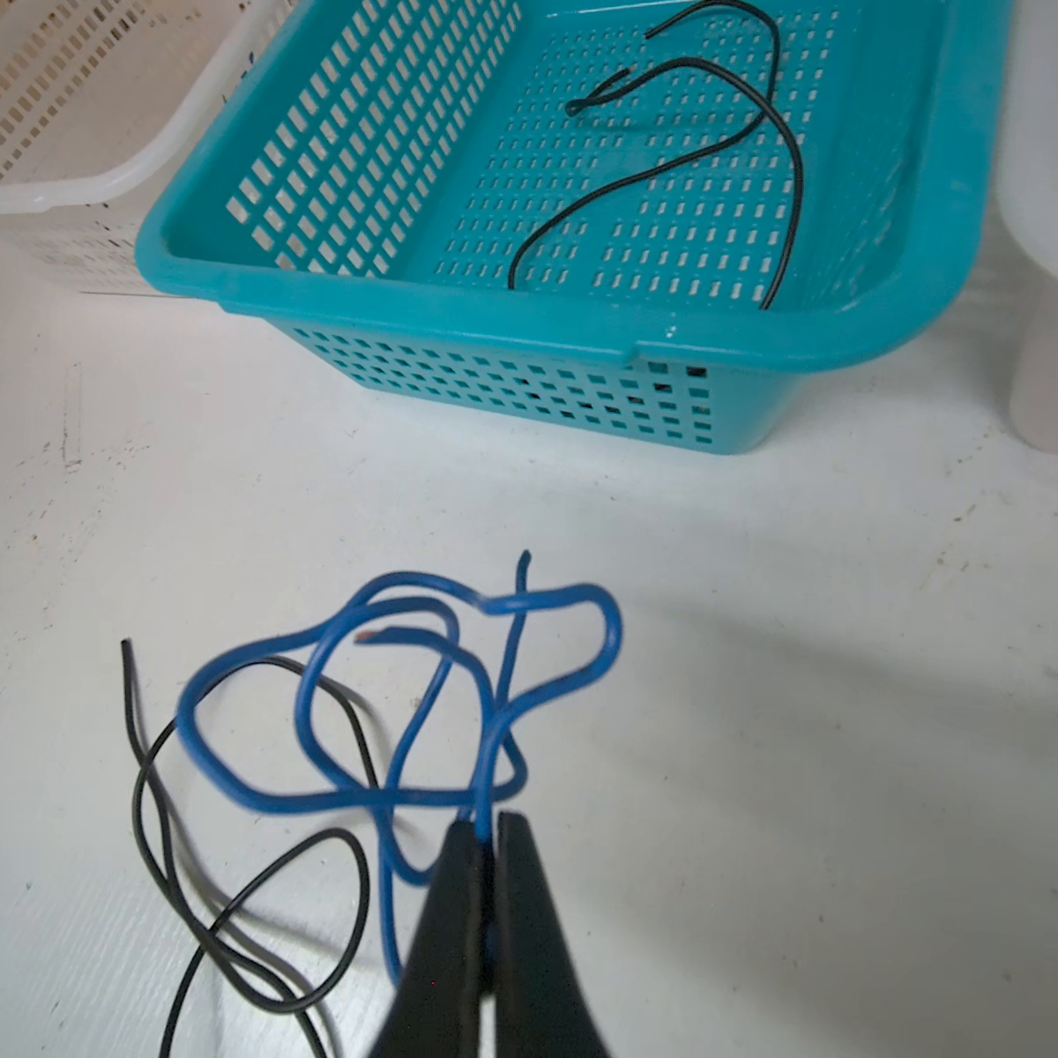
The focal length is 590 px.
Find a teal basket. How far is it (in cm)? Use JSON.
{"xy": [391, 152], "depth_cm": 30.7}
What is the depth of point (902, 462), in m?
0.211
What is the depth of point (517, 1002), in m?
0.063
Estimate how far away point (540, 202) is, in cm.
31.9
